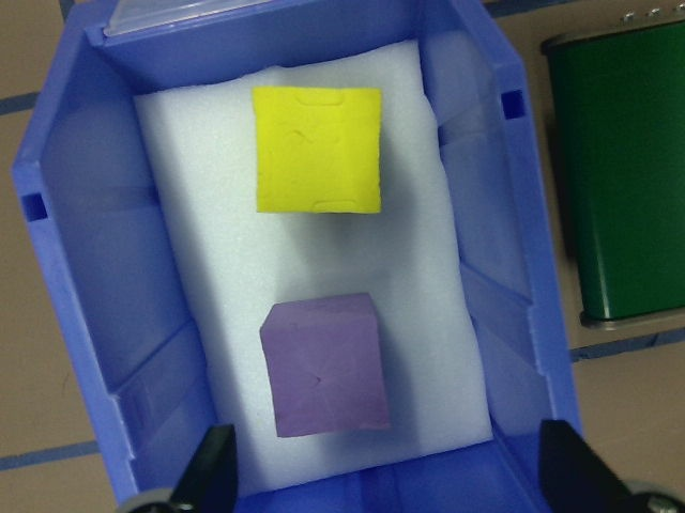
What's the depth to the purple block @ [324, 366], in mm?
About 253 millimetres
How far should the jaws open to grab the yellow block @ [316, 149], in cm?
About 6.0 centimetres
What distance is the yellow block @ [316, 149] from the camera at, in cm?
About 23.9 centimetres
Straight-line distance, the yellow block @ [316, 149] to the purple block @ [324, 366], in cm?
About 10.9 centimetres
